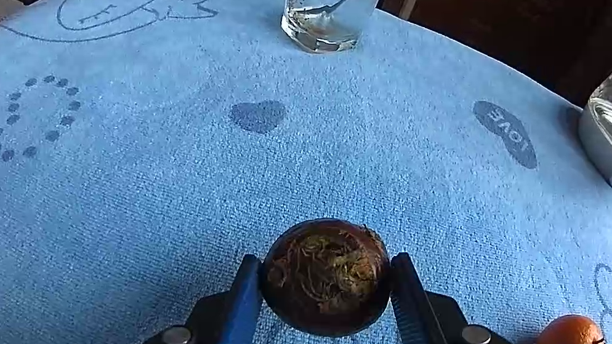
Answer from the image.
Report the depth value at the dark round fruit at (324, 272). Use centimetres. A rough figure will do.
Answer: 11 centimetres
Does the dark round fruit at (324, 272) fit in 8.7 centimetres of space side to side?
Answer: yes
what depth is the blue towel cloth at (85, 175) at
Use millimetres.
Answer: 150 millimetres
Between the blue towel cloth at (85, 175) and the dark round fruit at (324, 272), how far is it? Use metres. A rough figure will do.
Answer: 0.12 metres
